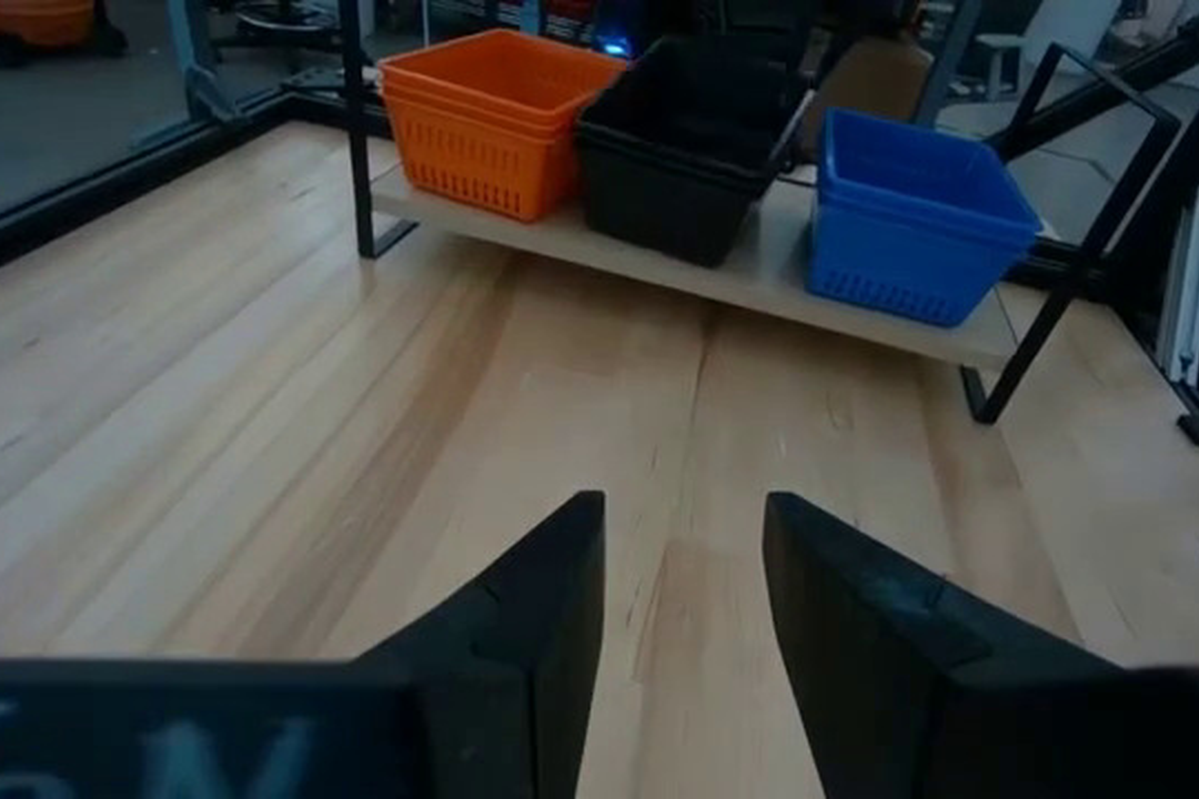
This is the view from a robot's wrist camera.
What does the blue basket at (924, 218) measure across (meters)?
I'd estimate 0.113 m.
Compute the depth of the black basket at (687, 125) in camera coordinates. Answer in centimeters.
That's 55.3 cm.
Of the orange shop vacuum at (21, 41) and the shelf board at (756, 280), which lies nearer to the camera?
Looks like the shelf board.
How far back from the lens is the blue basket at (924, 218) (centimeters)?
It's 37.6 cm away.
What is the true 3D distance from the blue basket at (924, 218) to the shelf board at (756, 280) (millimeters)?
Looks like 99 mm.
